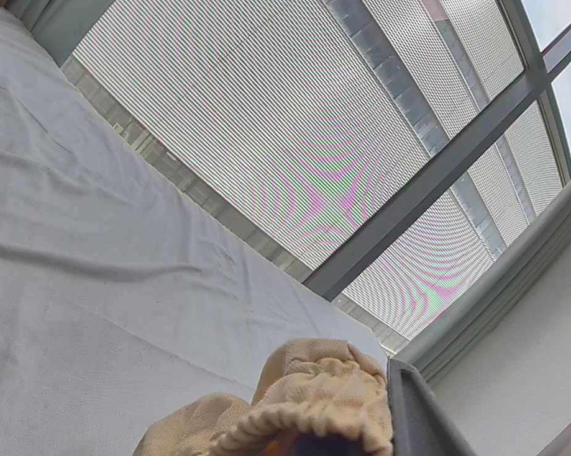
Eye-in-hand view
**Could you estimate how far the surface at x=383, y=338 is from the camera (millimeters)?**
1742 mm.

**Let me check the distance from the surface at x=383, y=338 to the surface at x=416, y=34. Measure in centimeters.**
158.9 cm.

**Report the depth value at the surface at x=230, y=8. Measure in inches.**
38.9 in.

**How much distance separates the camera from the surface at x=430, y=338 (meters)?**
1.664 m.

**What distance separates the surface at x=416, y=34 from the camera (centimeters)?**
114.3 cm.

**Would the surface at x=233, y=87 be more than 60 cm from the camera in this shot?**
Yes.

